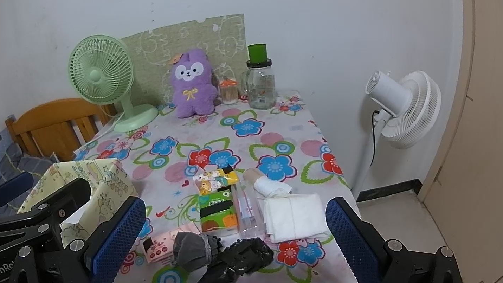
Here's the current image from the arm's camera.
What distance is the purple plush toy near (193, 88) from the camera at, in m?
0.622 m
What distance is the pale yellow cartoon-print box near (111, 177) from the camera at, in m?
0.299 m
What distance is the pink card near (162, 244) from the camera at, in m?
0.278 m
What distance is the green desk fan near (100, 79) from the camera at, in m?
0.495 m
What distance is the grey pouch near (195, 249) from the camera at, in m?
0.241 m
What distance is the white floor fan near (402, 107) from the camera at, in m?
0.542 m
